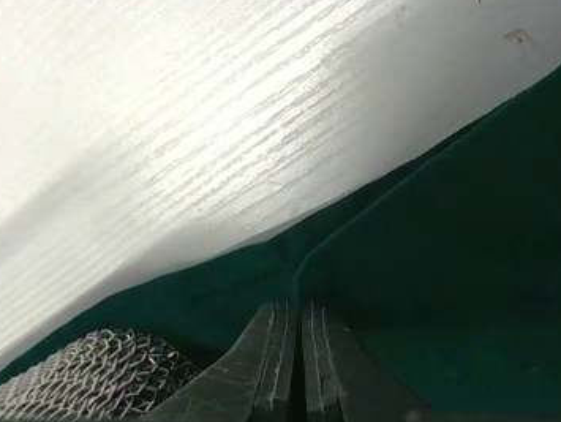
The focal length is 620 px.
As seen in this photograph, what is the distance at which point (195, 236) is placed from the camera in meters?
0.172

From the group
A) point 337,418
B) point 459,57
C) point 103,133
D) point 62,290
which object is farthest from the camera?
point 62,290

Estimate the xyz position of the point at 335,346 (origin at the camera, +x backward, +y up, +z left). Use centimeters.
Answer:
(-10.7, -2.4, -1.0)

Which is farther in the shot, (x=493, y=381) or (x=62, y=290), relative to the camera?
(x=62, y=290)

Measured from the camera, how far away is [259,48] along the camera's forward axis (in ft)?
0.494

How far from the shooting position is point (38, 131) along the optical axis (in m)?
0.173

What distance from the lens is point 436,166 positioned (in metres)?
0.140

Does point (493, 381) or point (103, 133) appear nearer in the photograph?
point (493, 381)

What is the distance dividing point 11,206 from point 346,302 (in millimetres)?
102

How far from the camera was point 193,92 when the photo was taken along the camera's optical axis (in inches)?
6.23

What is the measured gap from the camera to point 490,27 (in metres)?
0.136

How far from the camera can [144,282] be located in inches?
7.01

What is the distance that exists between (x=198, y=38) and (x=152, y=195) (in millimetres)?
44

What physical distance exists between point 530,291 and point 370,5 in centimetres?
7.5

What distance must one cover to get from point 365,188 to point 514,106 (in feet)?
0.132

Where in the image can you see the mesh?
(92,373)

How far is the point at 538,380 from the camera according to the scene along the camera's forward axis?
14.5cm

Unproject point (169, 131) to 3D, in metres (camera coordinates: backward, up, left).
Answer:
(-0.163, 0.020, 0.029)
